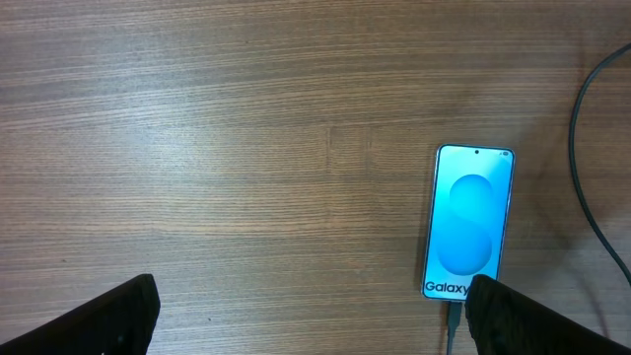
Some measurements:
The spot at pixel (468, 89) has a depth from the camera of 28.8 centimeters.
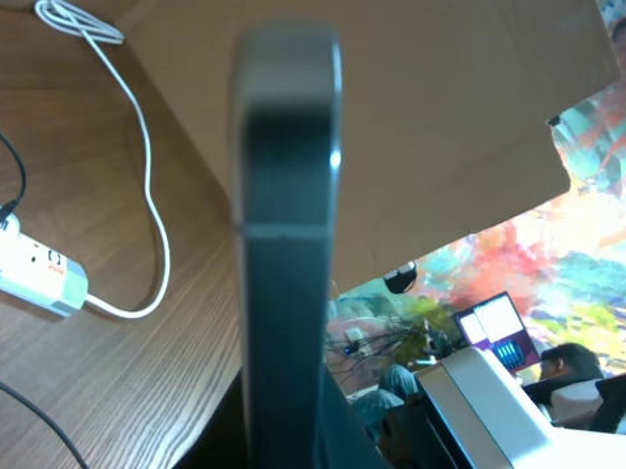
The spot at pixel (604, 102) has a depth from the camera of 212.9 centimeters.
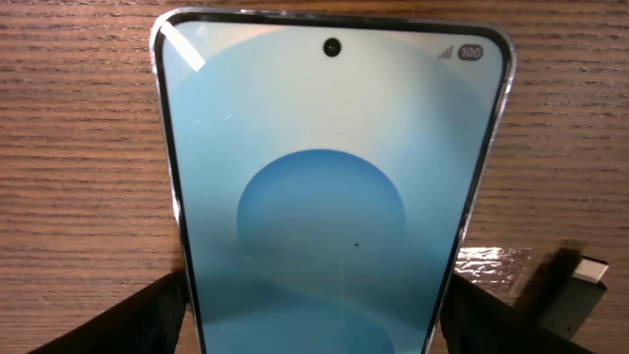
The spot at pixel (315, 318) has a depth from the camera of 8.9 centimeters.
